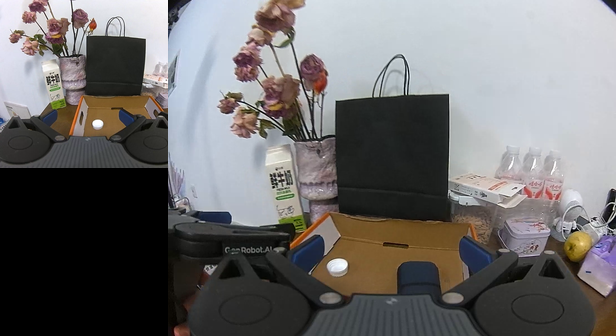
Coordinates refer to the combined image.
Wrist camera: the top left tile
Depth reading at the white bottle cap at 97,124?
[A] 23.2 inches [B] 41.5 inches [C] 7.3 inches [D] 13.0 inches
D
Does the point at 141,67 or the milk carton at 53,84 sit farther from the camera?
[A] the point at 141,67 [B] the milk carton at 53,84
B
Say which is nearer to the lens: the point at 130,137 or the open cardboard box at 116,102.
[A] the open cardboard box at 116,102 [B] the point at 130,137
B
Could you estimate how far the point at 121,116 is from the camera?
[A] 5.0 inches [B] 13.9 inches [C] 8.4 inches
A
What is the depth value of the black paper bag at 115,64?
[A] 2.8 inches [B] 15.0 inches [C] 8.5 inches [D] 4.8 inches
B
Straight-line distance, the point at 129,96 to the milk carton at 53,84?
[A] 29.4 inches [B] 6.4 inches [C] 13.7 inches [D] 62.9 inches
C
Compute the norm of the vector from the white bottle cap at 97,124 to the open cardboard box at 116,102.
[A] 2.7 inches [B] 1.3 inches [C] 5.8 inches
C
